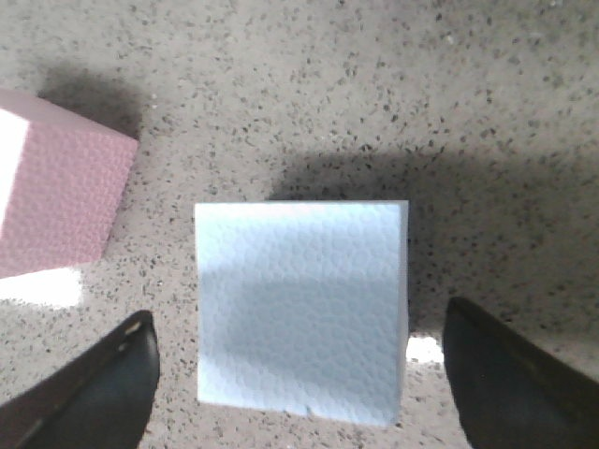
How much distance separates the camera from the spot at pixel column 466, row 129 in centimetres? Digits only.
17.1
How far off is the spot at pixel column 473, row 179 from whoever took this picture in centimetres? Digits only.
17.1
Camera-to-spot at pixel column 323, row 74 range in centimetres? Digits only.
18.4
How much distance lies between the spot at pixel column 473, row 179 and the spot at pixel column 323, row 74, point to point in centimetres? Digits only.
7.1
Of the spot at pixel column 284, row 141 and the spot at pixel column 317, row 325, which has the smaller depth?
spot at pixel column 317, row 325
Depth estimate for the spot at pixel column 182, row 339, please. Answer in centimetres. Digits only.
20.7
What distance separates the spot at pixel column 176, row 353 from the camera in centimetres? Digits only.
20.7
